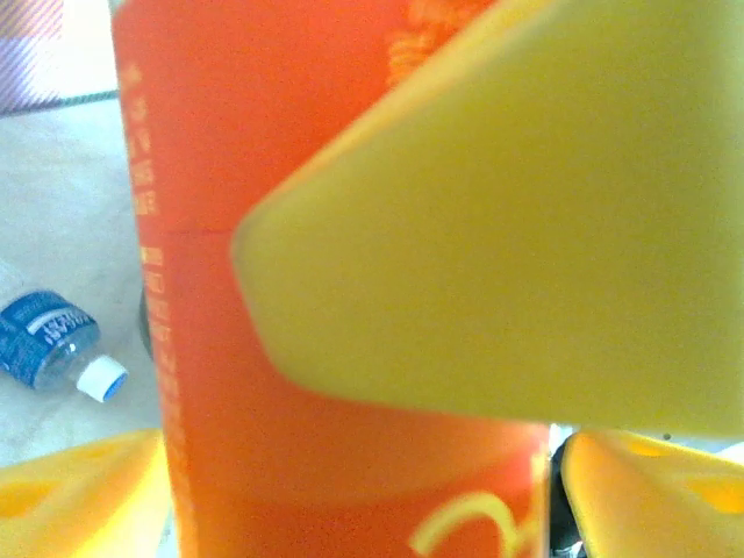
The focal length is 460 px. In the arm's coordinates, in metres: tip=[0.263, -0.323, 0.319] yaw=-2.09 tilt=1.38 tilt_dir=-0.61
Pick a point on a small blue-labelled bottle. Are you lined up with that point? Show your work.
Small blue-labelled bottle: pixel (52, 340)
Spot straight below the gripper: below the picture
Error right in the picture ≈ -0.135 m
Error up in the picture ≈ 0.175 m
Picture right, in the arm's axes = (cos(yaw), sin(yaw)) = (cos(-2.09), sin(-2.09)) = (-0.496, -0.868)
Picture up, in the arm's axes = (-sin(yaw), cos(yaw)) = (0.868, -0.496)
Move = error right × picture right + error up × picture up = -0.135 × (-0.496, -0.868) + 0.175 × (0.868, -0.496) = (0.219, 0.030) m
Goal = tip + move = (0.263, -0.323) + (0.219, 0.030) = (0.482, -0.293) m
Length of the move = √(0.219² + 0.030²) = 0.221 m
Lined up (within 0.02 m)? 0.221 ≥ 0.02, so no
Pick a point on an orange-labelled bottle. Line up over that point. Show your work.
Orange-labelled bottle: pixel (256, 140)
Spot straight below the gripper: below the picture
Error right in the picture ≈ -0.040 m
Error up in the picture ≈ 0.002 m
Picture right, in the arm's axes = (cos(yaw), sin(yaw)) = (cos(-2.09), sin(-2.09)) = (-0.496, -0.868)
Picture up, in the arm's axes = (-sin(yaw), cos(yaw)) = (0.868, -0.496)
Move = error right × picture right + error up × picture up = -0.040 × (-0.496, -0.868) + 0.002 × (0.868, -0.496) = (0.022, 0.034) m
Goal = tip + move = (0.263, -0.323) + (0.022, 0.034) = (0.285, -0.289) m
Length of the move = √(0.022² + 0.034²) = 0.040 m
Lined up before the move (within 0.02 m)? 0.040 ≥ 0.02, so no
